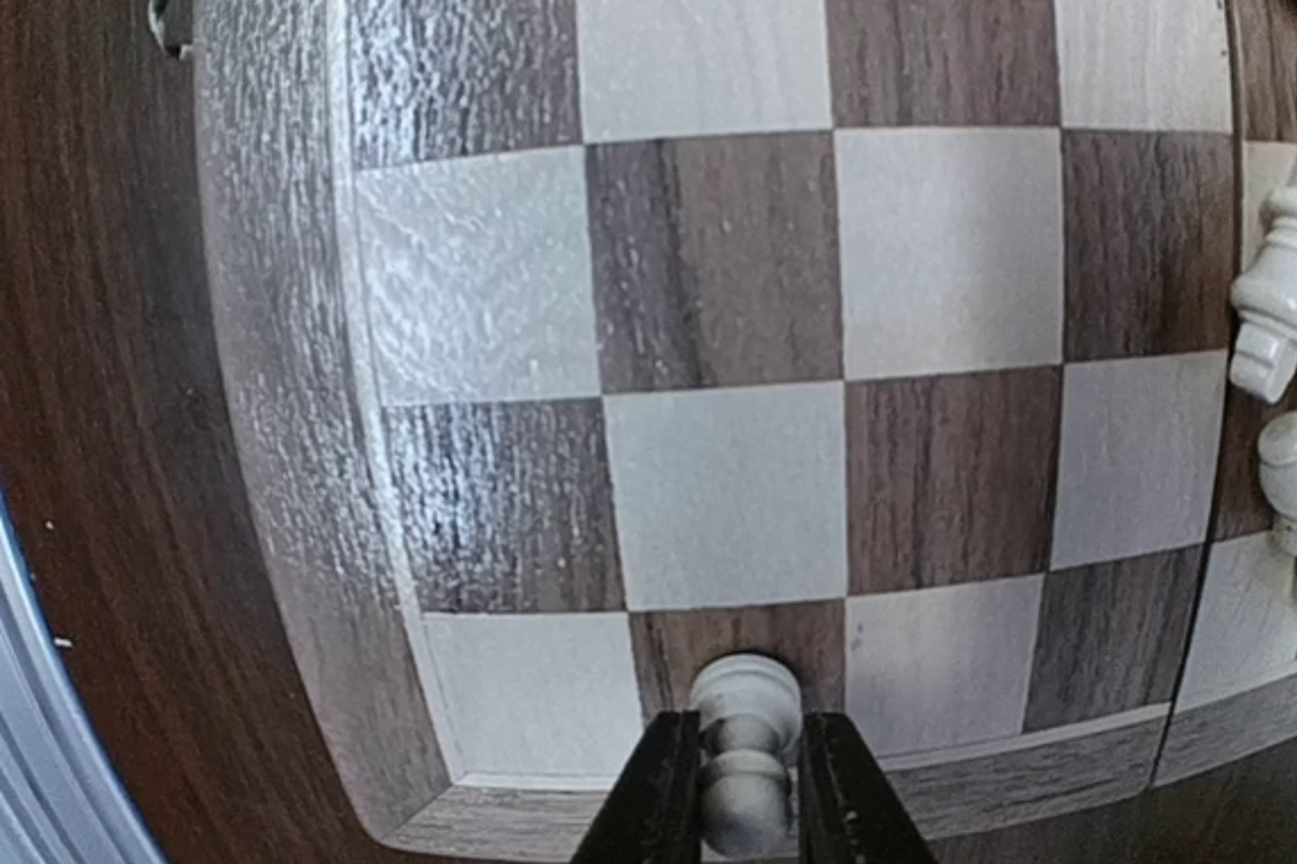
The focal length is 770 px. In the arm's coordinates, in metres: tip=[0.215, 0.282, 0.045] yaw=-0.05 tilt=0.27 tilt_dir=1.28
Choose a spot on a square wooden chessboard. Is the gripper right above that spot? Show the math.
Square wooden chessboard: pixel (284, 484)
Going straight down, the gripper lands at: (748, 751)
Gap right in the picture ~ -0.064 m
Gap up in the picture ~ 0.035 m
Picture right, in the arm's axes = (cos(yaw), sin(yaw)) = (cos(-0.05), sin(-0.05)) = (0.999, -0.050)
Picture up, in the arm's axes = (-sin(yaw), cos(yaw)) = (0.050, 0.999)
Move = gap right * picture right + gap up * picture up = -0.064 * (0.999, -0.050) + 0.035 * (0.050, 0.999) = (-0.062, 0.038) m
New position = tip + move = (0.215, 0.282) + (-0.062, 0.038) = (0.153, 0.320) m
Length of the move = sqrt((-0.062)**2 + 0.038**2) = 0.073 m
Lined up (within 0.02 m)? 0.073 >= 0.02, so no
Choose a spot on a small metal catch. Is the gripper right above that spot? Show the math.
Small metal catch: pixel (171, 17)
Going straight down, the gripper lands at: (748, 751)
Gap right in the picture ~ -0.097 m
Gap up in the picture ~ 0.110 m
Picture right, in the arm's axes = (cos(yaw), sin(yaw)) = (cos(-0.05), sin(-0.05)) = (0.999, -0.050)
Picture up, in the arm's axes = (-sin(yaw), cos(yaw)) = (0.050, 0.999)
Move = gap right * picture right + gap up * picture up = -0.097 * (0.999, -0.050) + 0.110 * (0.050, 0.999) = (-0.091, 0.115) m
New position = tip + move = (0.215, 0.282) + (-0.091, 0.115) = (0.124, 0.397) m
Length of the move = sqrt((-0.091)**2 + 0.115**2) = 0.147 m
Lined up (within 0.02 m)? 0.147 >= 0.02, so no
